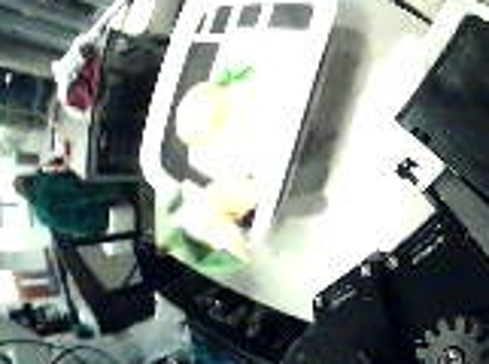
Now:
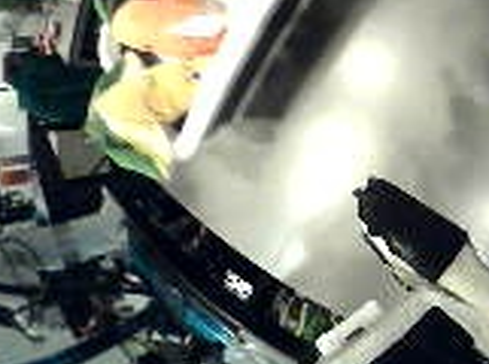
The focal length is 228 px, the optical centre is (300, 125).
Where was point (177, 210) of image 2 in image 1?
[236, 300]
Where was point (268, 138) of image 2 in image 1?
[313, 212]
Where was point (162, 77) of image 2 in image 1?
[225, 183]
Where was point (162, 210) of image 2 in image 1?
[221, 304]
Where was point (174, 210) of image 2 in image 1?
[233, 301]
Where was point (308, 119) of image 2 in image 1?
[341, 188]
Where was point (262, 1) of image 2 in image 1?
[297, 114]
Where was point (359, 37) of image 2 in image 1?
[362, 116]
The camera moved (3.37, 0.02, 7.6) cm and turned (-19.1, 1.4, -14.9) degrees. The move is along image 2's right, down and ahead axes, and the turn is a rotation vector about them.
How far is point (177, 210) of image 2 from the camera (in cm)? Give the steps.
Match in image 1: (236, 300)
Lens distortion: too large to triangulate
Estimated depth ≈ 47.9 cm
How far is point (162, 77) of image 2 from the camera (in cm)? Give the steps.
Match in image 1: (225, 183)
Lens distortion: too large to triangulate
Estimated depth ≈ 20.6 cm
